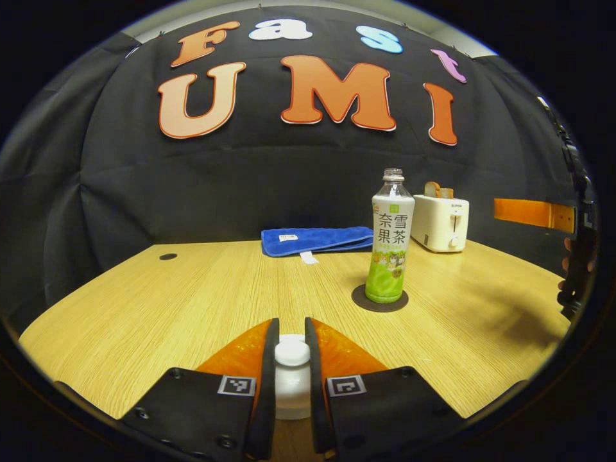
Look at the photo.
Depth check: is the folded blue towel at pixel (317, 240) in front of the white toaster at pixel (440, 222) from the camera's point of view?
no

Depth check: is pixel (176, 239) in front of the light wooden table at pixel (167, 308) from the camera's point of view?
no

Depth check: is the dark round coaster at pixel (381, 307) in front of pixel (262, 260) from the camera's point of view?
yes

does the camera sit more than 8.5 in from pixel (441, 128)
yes

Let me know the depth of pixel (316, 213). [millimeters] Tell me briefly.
Pixel (316, 213) is at a depth of 646 mm.

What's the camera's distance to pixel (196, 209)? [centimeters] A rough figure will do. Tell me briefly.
The estimated depth of pixel (196, 209) from the camera is 61 cm.

